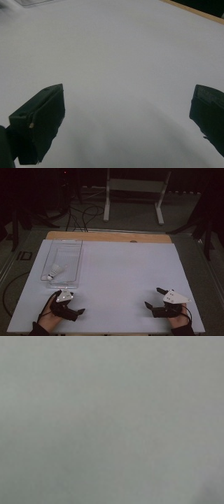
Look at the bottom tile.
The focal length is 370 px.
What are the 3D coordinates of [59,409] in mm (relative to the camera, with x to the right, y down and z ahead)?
(-19, -4, 133)

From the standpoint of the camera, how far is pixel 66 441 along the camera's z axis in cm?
12.6

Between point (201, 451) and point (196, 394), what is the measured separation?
0.03 meters

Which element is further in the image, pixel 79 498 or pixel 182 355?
pixel 182 355

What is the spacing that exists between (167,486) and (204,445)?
0.02 meters

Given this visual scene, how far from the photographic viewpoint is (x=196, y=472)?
0.429 ft

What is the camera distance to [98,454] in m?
0.13

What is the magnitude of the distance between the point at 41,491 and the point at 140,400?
0.05 m

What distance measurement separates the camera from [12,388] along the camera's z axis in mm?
133

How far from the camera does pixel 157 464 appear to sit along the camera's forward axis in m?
0.13

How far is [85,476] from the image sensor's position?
0.12 meters

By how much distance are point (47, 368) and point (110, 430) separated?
0.116 ft

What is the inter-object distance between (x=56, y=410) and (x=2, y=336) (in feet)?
0.14

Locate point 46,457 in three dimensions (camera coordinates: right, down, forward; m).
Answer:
(-0.022, 0.013, 0.120)

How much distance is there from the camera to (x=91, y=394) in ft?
0.46

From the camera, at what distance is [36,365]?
0.14 metres

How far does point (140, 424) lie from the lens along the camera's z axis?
13.7cm

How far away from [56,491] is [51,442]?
1.8cm

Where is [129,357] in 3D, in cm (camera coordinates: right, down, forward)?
(0.6, -2.5, 15.6)

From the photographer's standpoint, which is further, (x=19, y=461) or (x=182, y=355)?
(x=182, y=355)

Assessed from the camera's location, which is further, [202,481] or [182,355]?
[182,355]
